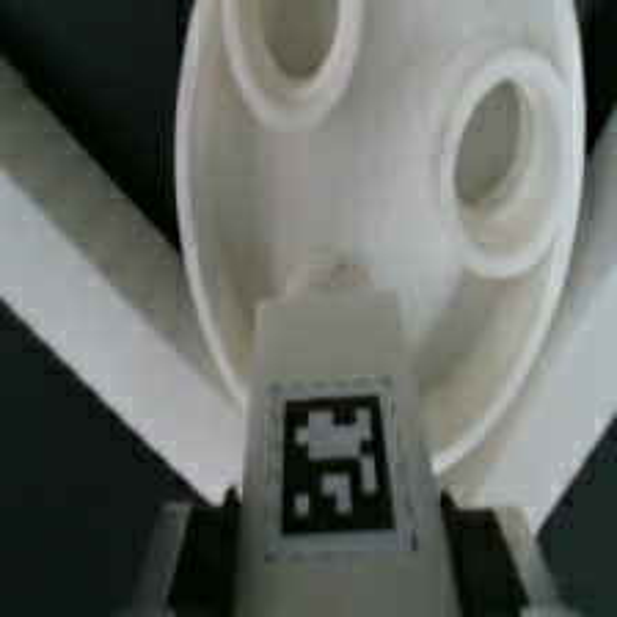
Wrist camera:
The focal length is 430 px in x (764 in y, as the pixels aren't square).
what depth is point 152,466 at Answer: 168 millimeters from the camera.
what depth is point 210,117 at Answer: 123 millimeters from the camera.
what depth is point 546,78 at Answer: 105 millimeters from the camera.
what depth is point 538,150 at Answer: 117 millimeters from the camera.
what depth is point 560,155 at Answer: 109 millimeters from the camera.
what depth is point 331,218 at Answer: 135 millimeters from the camera.
